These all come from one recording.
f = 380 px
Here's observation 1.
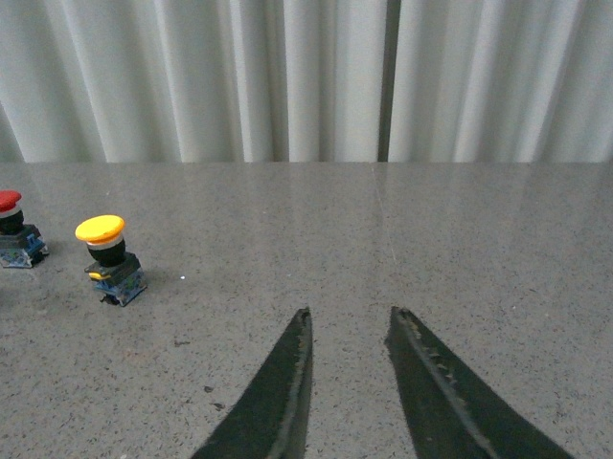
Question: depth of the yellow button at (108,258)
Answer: Approx. 325 mm

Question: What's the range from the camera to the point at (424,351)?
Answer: Approx. 78 mm

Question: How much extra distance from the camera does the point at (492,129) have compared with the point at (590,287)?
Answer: Approx. 302 mm

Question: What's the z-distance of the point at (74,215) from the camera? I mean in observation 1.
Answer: Approx. 508 mm

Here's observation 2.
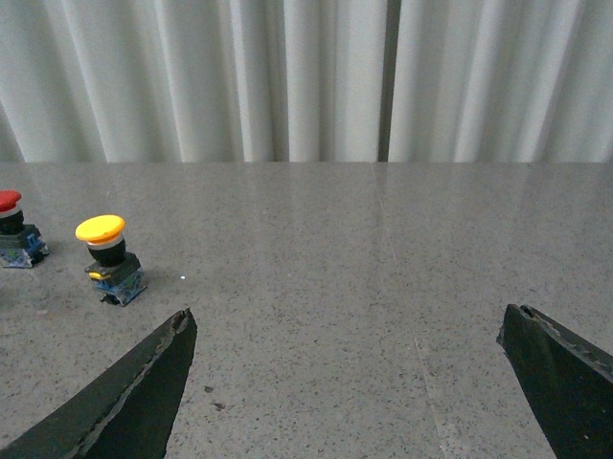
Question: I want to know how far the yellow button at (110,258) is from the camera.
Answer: Approx. 326 mm

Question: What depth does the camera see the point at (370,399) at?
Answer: Approx. 262 mm

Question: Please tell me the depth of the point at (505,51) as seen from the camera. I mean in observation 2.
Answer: Approx. 604 mm

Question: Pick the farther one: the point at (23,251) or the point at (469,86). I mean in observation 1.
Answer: The point at (469,86)

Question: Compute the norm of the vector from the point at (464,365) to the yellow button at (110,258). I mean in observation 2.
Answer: Approx. 301 mm

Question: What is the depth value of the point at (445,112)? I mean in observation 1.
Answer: Approx. 659 mm

